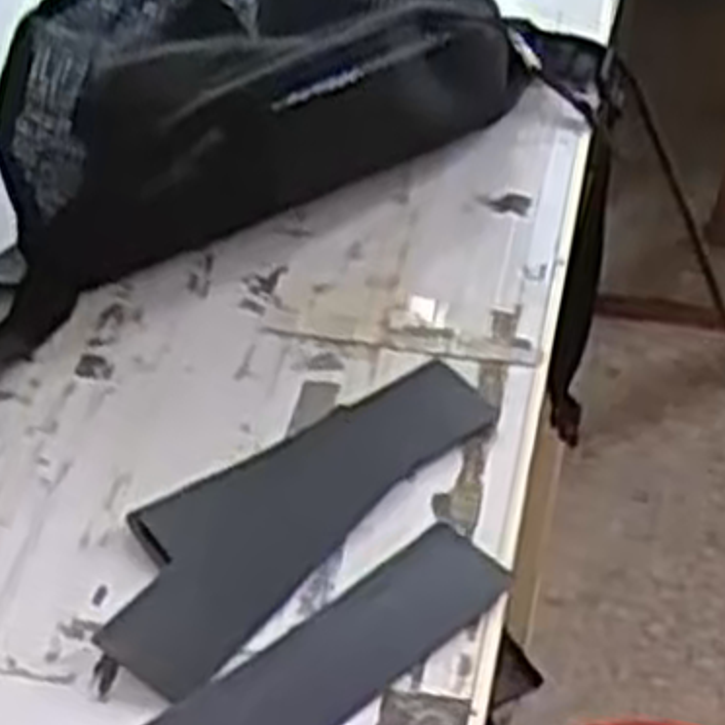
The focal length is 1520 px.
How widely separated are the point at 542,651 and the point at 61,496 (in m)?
0.94

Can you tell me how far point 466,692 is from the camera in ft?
1.81

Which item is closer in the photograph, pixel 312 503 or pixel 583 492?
pixel 312 503

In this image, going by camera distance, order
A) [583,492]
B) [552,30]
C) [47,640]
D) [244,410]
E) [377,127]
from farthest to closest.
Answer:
1. [583,492]
2. [552,30]
3. [377,127]
4. [244,410]
5. [47,640]

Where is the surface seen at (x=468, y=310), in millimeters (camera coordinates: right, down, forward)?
(48, -23, 692)

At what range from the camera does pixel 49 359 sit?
674 mm

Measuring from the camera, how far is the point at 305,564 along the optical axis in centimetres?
60.0

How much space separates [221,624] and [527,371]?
181 mm

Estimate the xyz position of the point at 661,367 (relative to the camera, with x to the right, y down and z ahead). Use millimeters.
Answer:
(345, 5, 1746)

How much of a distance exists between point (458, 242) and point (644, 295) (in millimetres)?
1118

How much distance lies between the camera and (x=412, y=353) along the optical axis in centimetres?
67.6

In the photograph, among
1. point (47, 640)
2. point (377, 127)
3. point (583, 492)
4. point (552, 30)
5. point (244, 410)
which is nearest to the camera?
point (47, 640)

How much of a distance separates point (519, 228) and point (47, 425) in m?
0.24

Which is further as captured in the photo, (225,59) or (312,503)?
(225,59)

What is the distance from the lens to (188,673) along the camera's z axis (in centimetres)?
56.0

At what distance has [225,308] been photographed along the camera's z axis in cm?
69.7

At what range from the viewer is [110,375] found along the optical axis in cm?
67.4

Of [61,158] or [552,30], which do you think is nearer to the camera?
[61,158]

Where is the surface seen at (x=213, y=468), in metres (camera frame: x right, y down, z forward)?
(-0.061, 0.044, 0.633)

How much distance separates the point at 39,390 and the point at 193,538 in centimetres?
11.2

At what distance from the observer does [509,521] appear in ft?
2.01

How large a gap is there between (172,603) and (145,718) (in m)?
0.05

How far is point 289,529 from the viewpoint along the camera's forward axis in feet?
1.99
